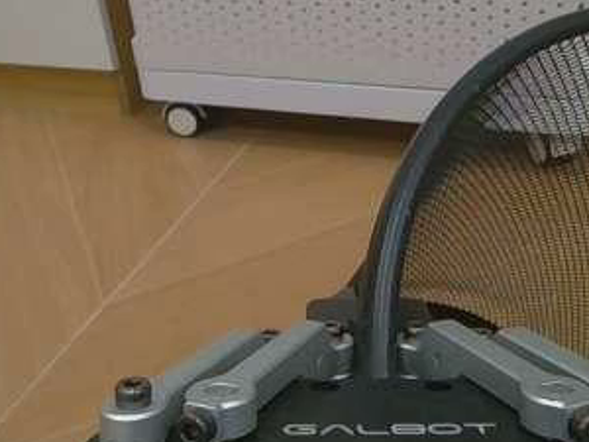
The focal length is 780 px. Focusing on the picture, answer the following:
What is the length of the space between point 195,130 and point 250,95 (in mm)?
111

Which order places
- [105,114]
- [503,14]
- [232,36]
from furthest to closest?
[105,114], [232,36], [503,14]

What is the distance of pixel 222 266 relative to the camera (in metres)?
0.782

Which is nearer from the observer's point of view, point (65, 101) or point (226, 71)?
point (226, 71)

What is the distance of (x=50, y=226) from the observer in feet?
2.849

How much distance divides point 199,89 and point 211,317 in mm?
339

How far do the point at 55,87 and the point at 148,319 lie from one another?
0.582 m

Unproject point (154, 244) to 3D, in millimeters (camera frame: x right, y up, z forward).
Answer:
(-146, -23, 821)

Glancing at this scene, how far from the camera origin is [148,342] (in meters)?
0.700

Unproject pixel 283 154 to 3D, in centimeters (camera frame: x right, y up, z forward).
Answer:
(-1.3, 8.3, 95.2)

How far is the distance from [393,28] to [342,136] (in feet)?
0.641

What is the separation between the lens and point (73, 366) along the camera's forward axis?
686mm

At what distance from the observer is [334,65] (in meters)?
0.861

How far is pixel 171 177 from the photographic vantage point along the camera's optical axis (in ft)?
3.046

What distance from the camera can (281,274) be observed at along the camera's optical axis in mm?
764

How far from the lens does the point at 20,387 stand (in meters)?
0.670

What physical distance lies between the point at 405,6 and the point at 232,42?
0.216 metres

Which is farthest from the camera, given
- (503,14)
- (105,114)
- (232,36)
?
(105,114)

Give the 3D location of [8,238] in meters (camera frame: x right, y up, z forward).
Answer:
(-0.308, -0.017, 0.854)

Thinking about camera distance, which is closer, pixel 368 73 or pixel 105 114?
pixel 368 73

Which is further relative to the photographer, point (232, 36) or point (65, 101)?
point (65, 101)

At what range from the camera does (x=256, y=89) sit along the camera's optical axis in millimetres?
916

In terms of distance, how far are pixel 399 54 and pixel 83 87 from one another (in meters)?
0.553
